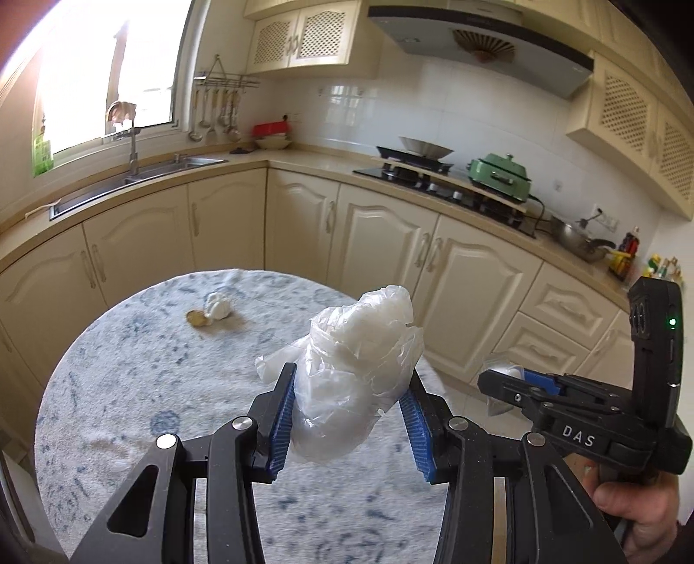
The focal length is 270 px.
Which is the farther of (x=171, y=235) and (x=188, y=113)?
(x=188, y=113)

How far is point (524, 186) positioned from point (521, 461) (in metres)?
1.040

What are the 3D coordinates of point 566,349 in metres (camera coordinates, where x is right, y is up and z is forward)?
(0.876, -0.171, 0.867)

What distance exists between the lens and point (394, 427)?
28.4 cm

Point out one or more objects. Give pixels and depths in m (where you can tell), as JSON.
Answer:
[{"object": "crumpled clear plastic bag", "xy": [355, 360]}, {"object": "crumpled white tissue", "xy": [217, 305], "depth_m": 0.374}, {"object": "sink", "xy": [173, 167]}, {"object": "small brown scrap", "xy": [196, 318], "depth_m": 0.363}, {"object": "round table", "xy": [129, 391], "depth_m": 0.243}, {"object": "stove", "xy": [450, 194], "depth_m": 0.968}]

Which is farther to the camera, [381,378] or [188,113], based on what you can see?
[188,113]

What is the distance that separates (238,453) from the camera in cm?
6.3

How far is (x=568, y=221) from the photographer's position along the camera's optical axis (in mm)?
1027

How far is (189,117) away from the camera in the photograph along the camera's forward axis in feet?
3.387

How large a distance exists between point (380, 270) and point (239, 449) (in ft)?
3.571

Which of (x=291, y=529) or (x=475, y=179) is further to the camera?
(x=475, y=179)

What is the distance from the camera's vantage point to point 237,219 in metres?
1.096

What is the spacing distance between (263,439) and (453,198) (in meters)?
1.061

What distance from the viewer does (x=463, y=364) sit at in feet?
3.788

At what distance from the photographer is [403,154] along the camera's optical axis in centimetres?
94.8

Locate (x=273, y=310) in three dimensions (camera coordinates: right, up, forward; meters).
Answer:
(-0.117, -0.005, 0.408)

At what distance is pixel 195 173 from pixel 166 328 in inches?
29.36

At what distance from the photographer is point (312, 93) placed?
4.321 ft
